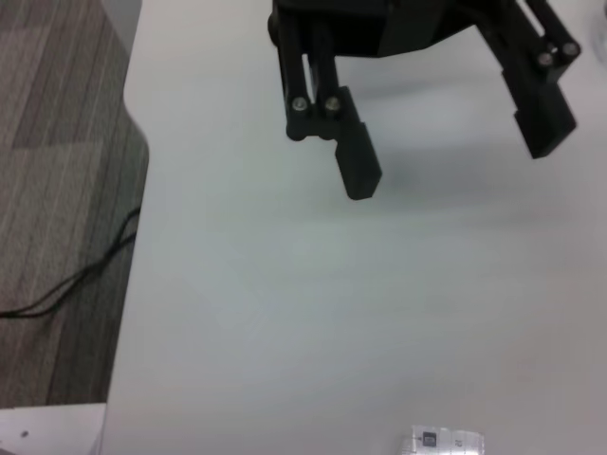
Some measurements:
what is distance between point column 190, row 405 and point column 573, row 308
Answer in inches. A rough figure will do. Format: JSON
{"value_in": 7}
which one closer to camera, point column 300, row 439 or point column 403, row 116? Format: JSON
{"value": "point column 300, row 439"}
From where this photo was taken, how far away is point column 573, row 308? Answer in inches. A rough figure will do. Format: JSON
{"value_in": 10}
